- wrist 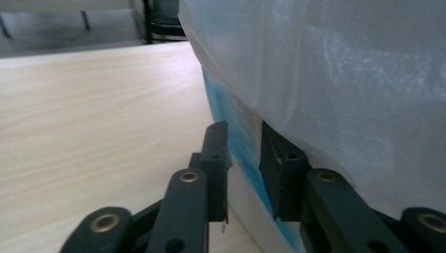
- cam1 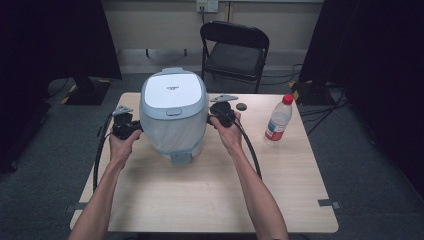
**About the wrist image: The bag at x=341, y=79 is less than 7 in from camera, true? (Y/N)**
Y.

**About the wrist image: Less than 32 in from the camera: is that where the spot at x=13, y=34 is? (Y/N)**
N.

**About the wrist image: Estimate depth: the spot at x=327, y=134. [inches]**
3.1 in.

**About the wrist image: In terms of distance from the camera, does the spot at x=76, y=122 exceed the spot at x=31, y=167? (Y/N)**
Y.

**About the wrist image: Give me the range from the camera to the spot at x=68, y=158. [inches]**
7.9 in.

